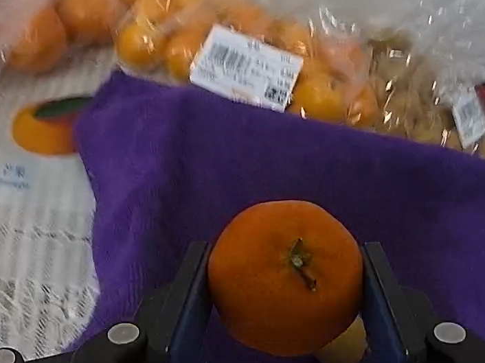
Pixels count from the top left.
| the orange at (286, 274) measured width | 3.9 cm. |
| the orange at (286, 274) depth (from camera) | 9.9 cm. |
